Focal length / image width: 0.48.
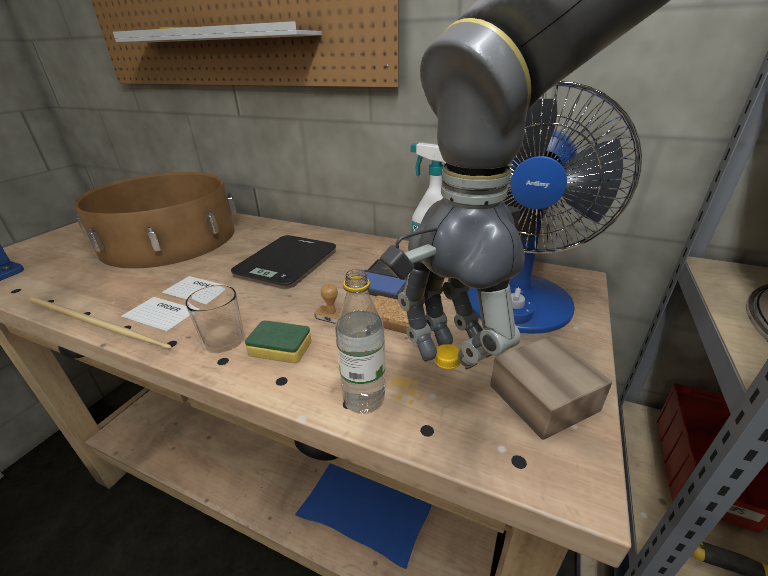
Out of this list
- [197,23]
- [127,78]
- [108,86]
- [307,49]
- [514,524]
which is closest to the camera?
[514,524]

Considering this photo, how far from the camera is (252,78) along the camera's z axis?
0.973 metres

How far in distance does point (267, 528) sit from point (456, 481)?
2.620 feet

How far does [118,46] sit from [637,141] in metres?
1.323

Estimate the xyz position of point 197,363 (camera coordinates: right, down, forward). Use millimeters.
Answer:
(-313, 127, 649)

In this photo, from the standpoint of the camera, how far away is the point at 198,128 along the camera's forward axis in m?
1.152

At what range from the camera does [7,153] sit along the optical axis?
129.2 centimetres

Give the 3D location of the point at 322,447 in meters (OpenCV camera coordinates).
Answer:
(-0.088, 0.227, 0.551)

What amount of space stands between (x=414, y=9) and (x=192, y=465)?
4.418 ft

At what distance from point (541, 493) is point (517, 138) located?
0.392m

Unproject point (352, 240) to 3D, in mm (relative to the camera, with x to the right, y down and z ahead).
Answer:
(-86, -129, 1054)

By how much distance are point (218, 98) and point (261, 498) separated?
1127 millimetres

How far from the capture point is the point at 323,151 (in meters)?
1.021

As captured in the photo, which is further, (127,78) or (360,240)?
(127,78)

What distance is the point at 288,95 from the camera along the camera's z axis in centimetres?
98.2

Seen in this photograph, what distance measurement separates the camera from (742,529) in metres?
0.742

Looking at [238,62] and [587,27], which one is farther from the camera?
[238,62]

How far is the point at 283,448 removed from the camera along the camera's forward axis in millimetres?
1233

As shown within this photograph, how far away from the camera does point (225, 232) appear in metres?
1.054

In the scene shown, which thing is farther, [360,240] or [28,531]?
[28,531]

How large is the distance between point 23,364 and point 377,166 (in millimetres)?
1115

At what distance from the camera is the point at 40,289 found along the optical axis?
86.7 centimetres

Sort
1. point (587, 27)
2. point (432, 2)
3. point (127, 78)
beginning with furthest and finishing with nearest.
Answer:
point (127, 78) > point (432, 2) > point (587, 27)
